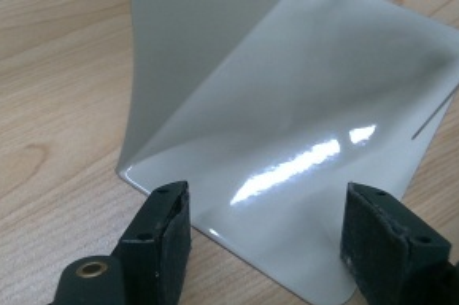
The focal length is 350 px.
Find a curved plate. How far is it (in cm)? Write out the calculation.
Pixel: (291, 89)
Endpoints: (136, 40), (409, 179)
Span in the image = sqrt((409 - 136)^2 + (179 - 40)^2) = 306 px
Real span ≈ 12.1 cm
Depth = focal length * real span / span in the image = 350 * 12.1 / 306 = 13.8 cm
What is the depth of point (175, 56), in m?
0.142
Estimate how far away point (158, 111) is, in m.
0.129
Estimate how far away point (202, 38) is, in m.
0.146
